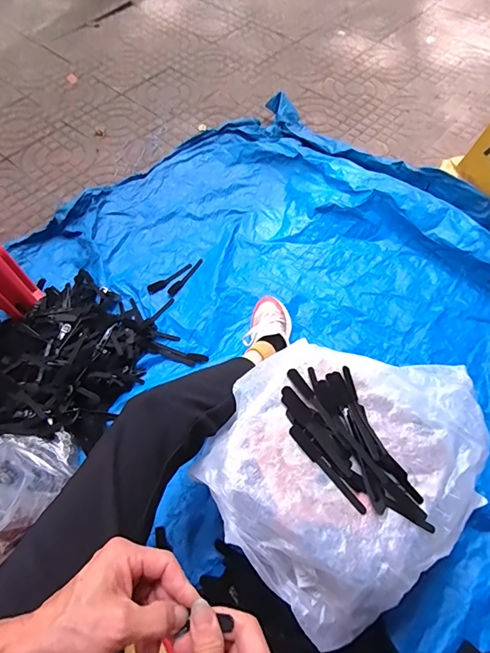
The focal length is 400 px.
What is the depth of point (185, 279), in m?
1.058
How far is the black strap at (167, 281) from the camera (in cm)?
106.4
